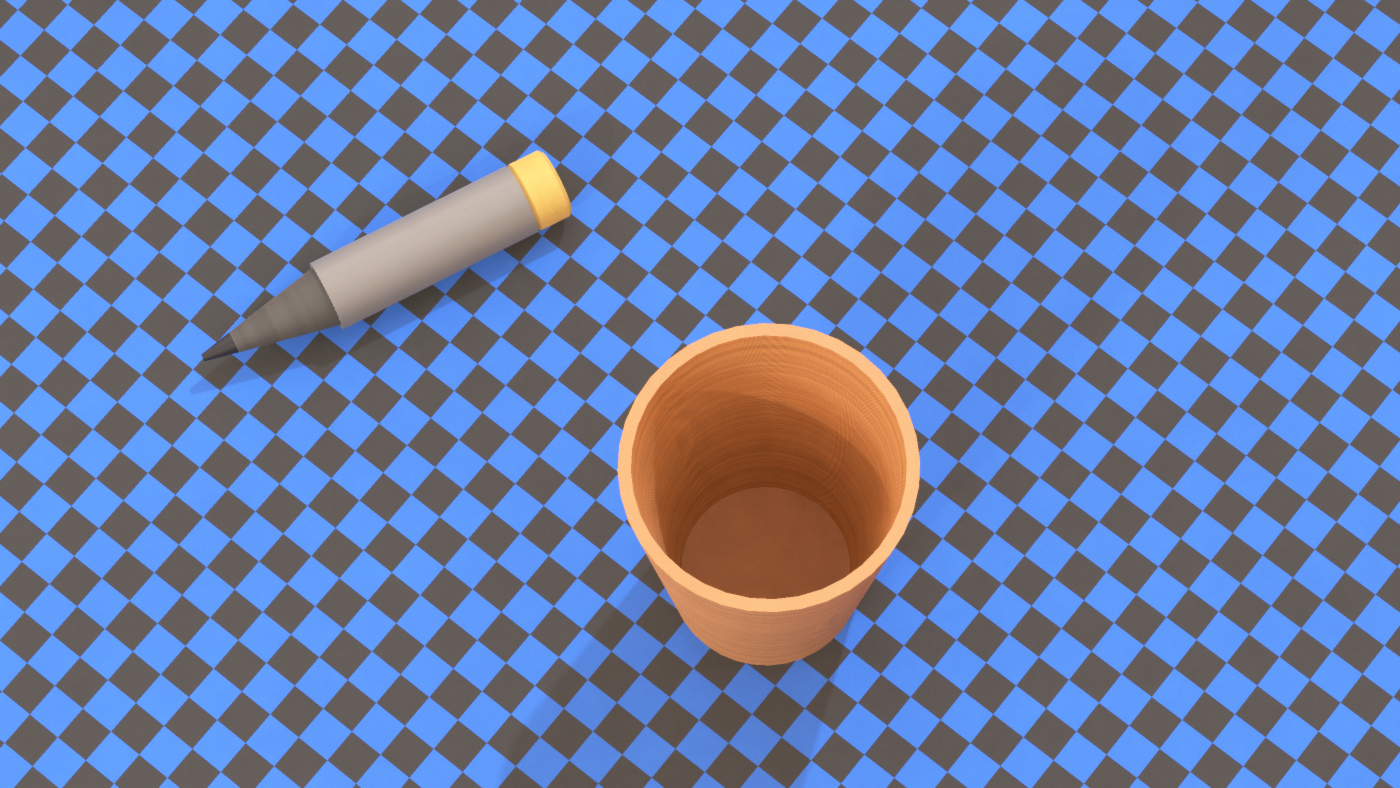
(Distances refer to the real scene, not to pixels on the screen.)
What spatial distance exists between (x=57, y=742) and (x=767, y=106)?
244 mm

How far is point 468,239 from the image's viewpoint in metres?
0.924

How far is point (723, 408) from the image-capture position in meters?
0.869

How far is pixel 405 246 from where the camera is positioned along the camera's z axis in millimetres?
921

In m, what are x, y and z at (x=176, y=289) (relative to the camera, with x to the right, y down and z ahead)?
(-0.134, -0.027, 0.938)

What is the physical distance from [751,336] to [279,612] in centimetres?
15.3

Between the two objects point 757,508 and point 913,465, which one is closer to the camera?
point 913,465

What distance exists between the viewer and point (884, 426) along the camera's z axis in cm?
84.3

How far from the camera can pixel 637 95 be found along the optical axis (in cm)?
95.4

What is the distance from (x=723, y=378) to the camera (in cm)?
85.4

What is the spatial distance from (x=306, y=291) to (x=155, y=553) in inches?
2.98

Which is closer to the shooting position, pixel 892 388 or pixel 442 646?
pixel 892 388

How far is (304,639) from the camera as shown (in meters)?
0.909

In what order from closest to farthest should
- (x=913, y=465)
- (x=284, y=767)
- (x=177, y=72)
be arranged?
(x=913, y=465)
(x=284, y=767)
(x=177, y=72)

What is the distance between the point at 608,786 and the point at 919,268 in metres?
0.156

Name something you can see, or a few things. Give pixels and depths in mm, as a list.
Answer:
- marker [409,255]: 921 mm

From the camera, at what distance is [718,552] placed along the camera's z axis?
911mm

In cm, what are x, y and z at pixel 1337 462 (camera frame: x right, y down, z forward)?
(16.1, 1.7, 92.1)
